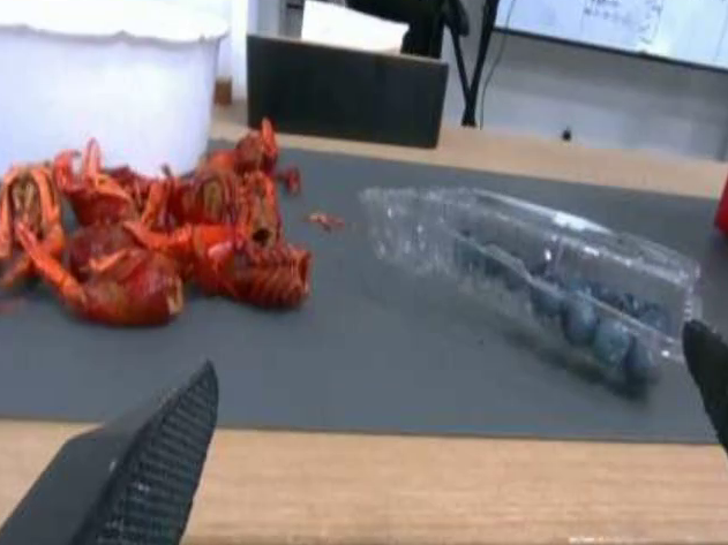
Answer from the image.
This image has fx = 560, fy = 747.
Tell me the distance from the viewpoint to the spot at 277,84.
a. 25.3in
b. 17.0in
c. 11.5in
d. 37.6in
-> a.
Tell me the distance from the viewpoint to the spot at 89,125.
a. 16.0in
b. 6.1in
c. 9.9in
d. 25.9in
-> a.
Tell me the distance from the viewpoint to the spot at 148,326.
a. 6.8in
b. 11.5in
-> b.
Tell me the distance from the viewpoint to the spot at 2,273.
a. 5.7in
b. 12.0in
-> b.
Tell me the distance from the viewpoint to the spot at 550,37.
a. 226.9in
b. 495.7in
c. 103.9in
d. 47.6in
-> c.
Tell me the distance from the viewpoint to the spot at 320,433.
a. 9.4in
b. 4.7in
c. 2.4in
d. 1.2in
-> a.
